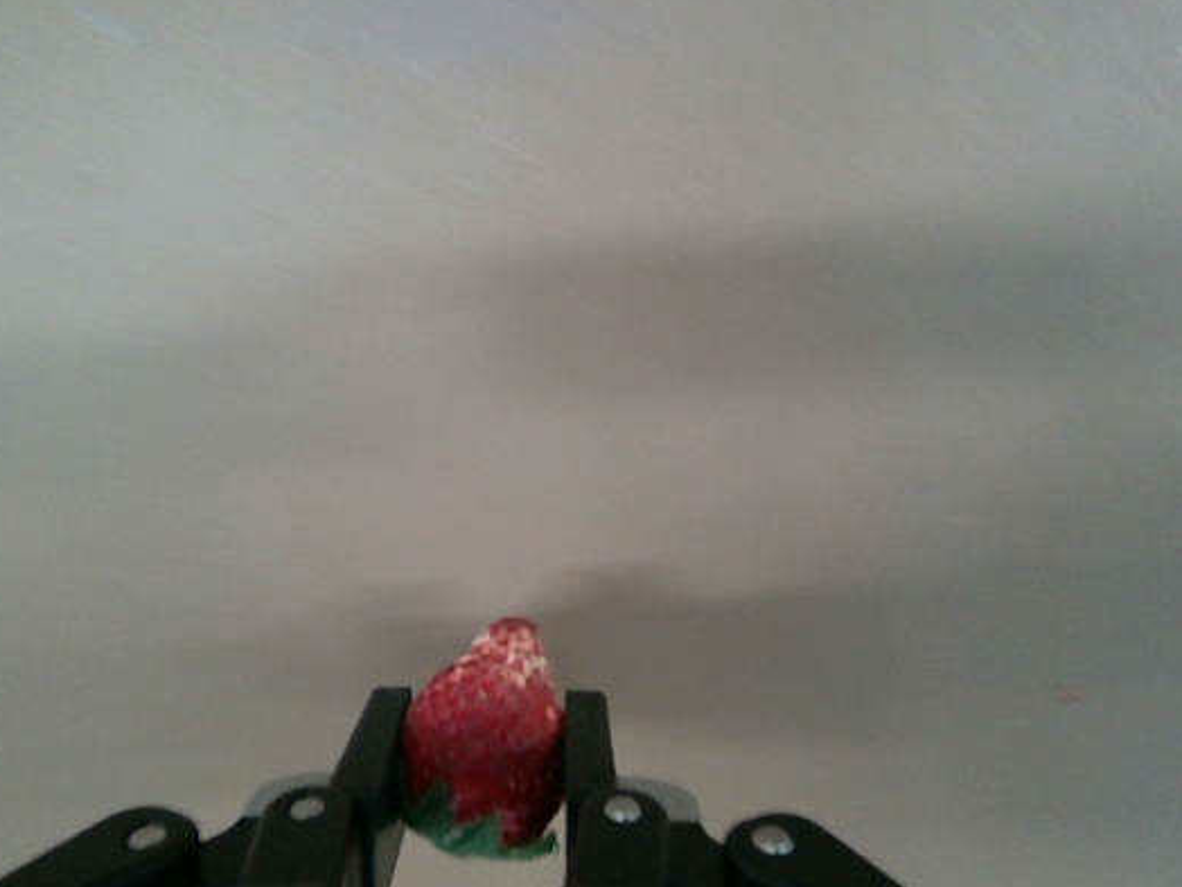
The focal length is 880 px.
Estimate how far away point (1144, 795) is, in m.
0.195
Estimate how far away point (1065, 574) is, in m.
0.184
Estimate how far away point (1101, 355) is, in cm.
17.2
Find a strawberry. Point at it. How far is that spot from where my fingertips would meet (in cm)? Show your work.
Where the fingertips would meet: at (491, 743), depth ≈ 16.4 cm
Strawberry: at (486, 725), depth ≈ 14.8 cm
Forward = object depth − fingertip depth = 14.8 − 16.4 = -1.6 cm
Right of the fingertips ≈ 0.0 cm
Down from the fingertips ≈ -0.9 cm
Total distance = √(forward² + right² + down²) = √((-1.6)² + 0.0² + (-0.9)²) = 1.8 cm
